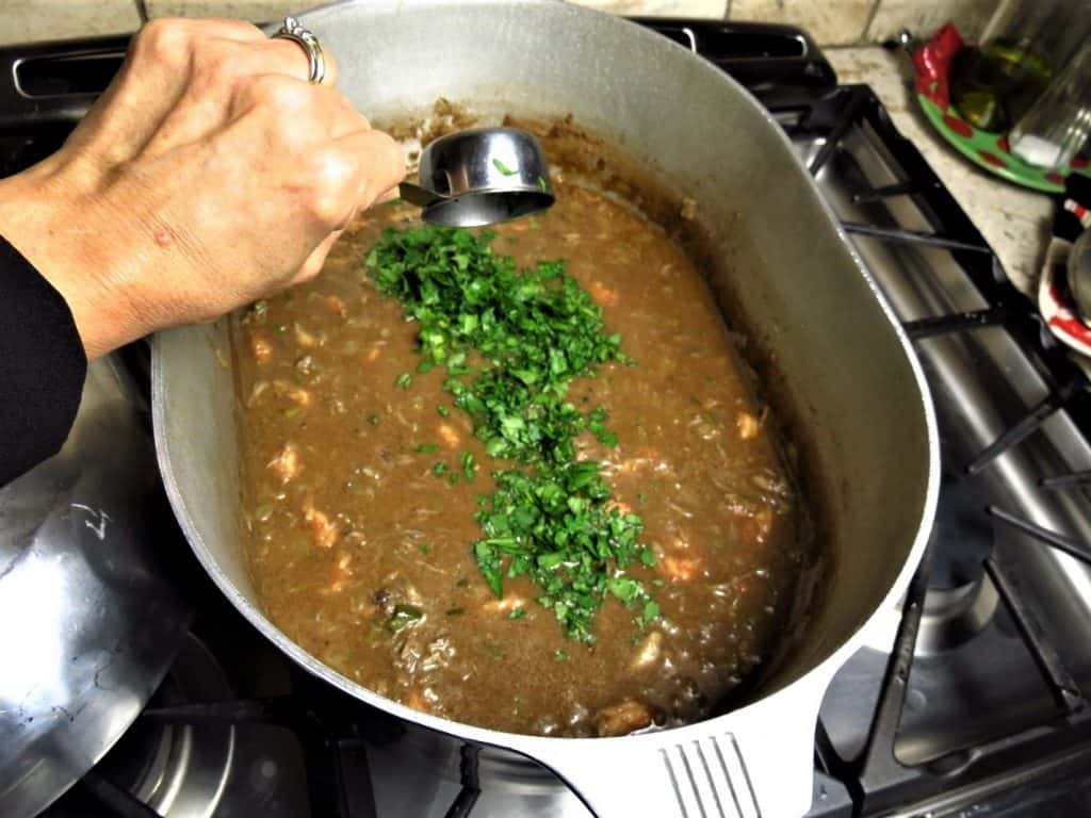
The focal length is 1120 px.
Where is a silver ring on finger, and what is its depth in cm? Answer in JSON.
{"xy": [307, 46], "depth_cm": 31.6}
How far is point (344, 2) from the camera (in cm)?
38.8
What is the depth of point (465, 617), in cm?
34.8
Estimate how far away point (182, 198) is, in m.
0.273
